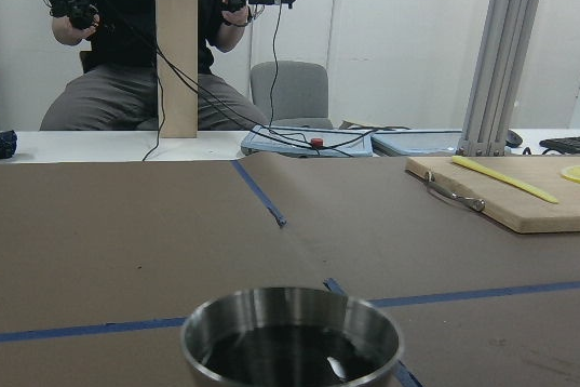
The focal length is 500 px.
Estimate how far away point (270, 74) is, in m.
2.131
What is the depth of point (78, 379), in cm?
27.8
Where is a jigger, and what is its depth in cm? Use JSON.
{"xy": [292, 363], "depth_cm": 12.3}
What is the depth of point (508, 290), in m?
0.396
